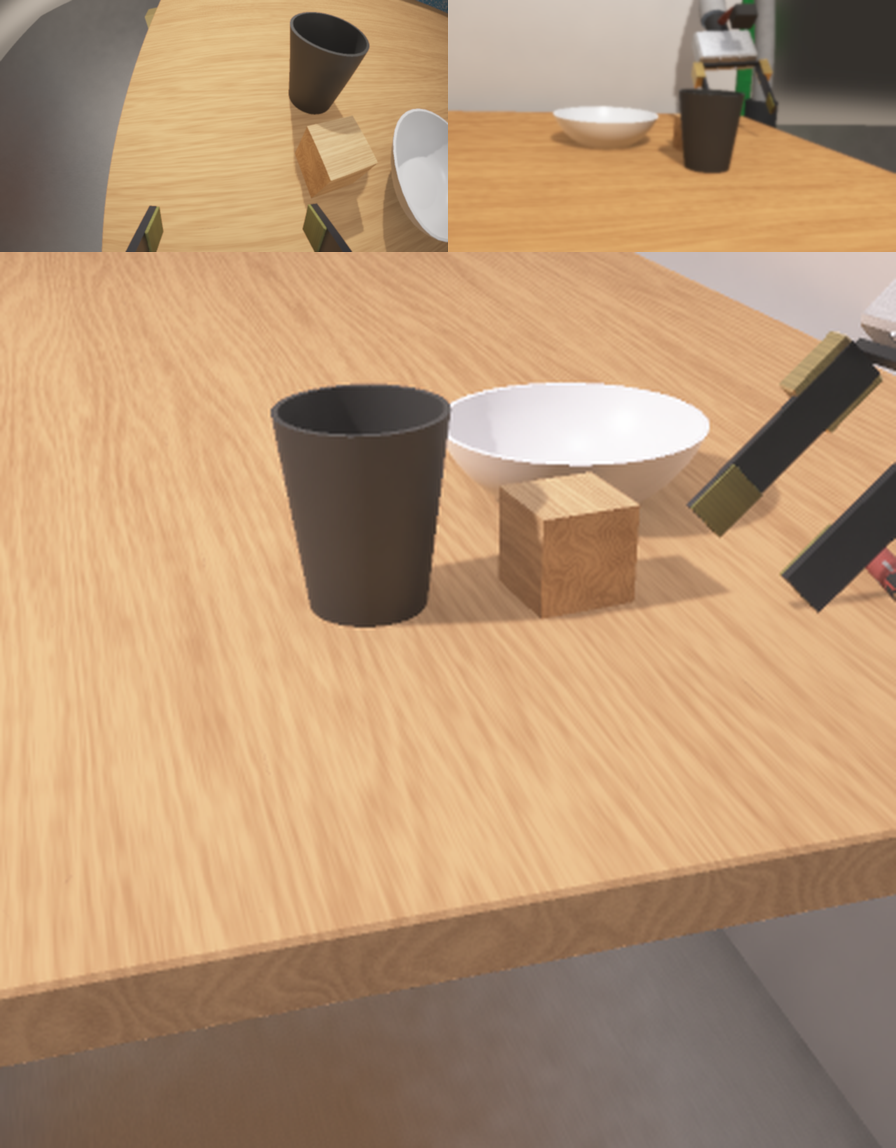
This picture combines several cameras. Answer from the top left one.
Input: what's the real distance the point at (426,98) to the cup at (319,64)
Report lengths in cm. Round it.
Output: 26 centimeters
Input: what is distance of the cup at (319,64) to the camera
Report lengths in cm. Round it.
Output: 16 centimeters
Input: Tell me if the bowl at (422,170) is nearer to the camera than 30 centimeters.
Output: yes
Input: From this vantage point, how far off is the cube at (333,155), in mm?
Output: 147 millimeters
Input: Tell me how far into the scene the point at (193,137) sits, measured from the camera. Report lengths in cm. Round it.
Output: 22 centimeters
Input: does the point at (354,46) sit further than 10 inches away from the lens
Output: no
